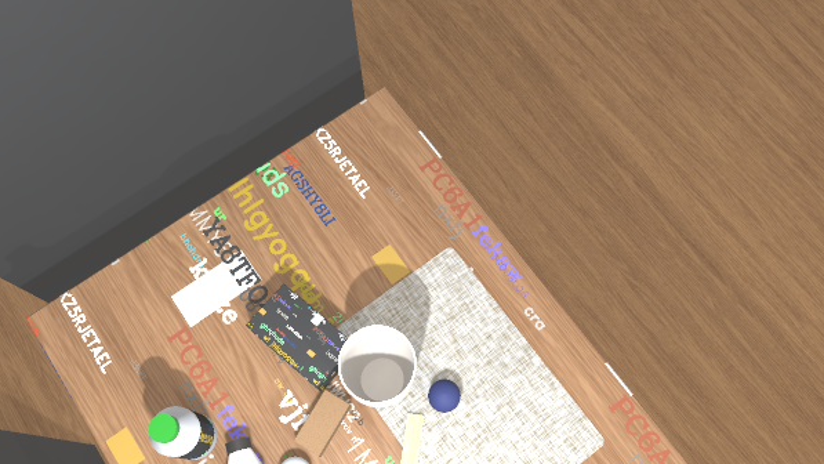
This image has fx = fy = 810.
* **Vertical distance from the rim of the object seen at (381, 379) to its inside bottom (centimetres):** 12.3cm
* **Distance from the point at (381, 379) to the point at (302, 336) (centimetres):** 11.3cm
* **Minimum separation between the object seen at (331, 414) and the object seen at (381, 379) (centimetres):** 1.6cm
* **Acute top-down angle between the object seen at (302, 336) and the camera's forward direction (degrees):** 48 deg
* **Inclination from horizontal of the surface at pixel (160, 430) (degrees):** 0 deg
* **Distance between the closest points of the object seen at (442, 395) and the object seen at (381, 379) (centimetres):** 2.6cm
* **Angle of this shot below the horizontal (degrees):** 72 deg
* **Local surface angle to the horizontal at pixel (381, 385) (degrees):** 0 deg
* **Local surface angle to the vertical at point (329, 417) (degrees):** 89 deg
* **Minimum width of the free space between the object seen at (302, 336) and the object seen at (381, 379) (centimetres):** 1.0cm
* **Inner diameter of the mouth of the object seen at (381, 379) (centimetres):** 8.2cm
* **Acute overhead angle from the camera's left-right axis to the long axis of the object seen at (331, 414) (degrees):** 59 deg
